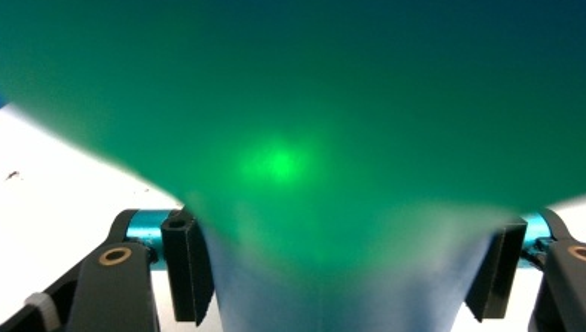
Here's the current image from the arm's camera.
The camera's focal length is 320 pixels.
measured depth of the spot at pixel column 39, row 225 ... 7.1 in
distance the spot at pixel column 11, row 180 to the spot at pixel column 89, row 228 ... 3.1 in
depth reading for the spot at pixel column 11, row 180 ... 8.1 in
